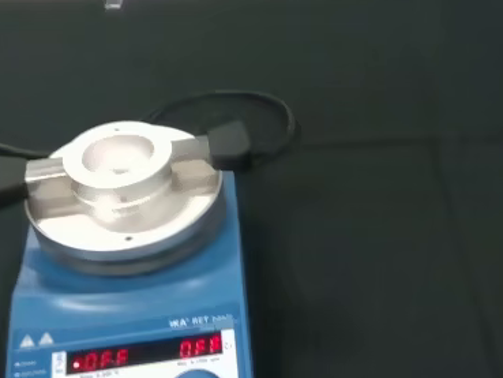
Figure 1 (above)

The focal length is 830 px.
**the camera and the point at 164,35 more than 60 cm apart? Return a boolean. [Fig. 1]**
True

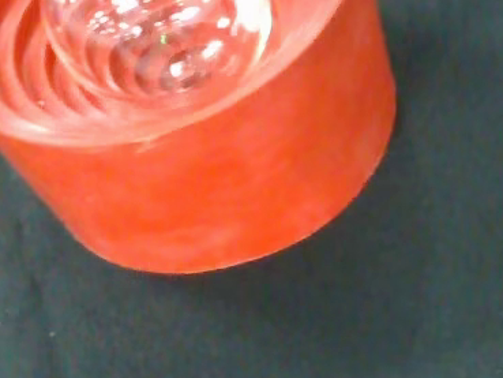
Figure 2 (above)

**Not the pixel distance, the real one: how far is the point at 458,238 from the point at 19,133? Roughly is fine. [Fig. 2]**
The distance is about 9 cm.

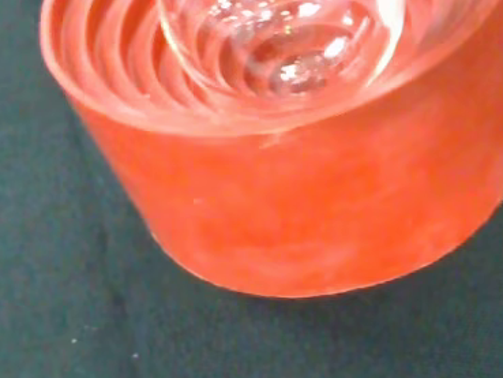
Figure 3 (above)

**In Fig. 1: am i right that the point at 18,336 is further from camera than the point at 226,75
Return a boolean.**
False

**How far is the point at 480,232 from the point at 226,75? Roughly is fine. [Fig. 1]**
~34 cm

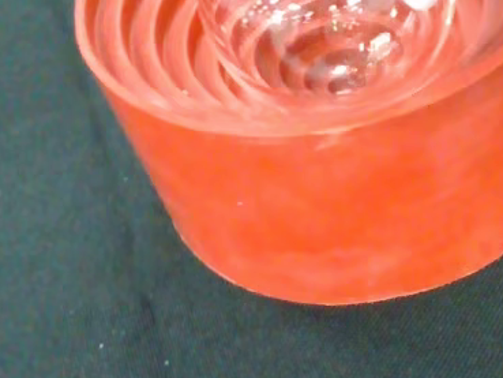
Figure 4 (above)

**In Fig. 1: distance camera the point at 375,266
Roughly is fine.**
Looks like 67 cm.

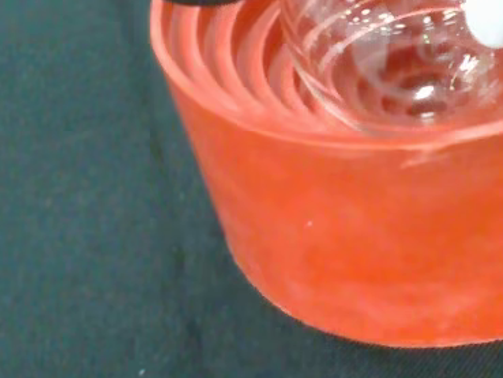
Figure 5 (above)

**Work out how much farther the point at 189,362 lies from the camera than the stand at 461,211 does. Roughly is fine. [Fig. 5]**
The point at 189,362 is farther by 4 cm.

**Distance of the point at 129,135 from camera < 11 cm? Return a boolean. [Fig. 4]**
False

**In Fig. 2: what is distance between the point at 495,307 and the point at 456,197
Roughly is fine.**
approx 3 cm

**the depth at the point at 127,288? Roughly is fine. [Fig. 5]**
I'd estimate 17 cm.

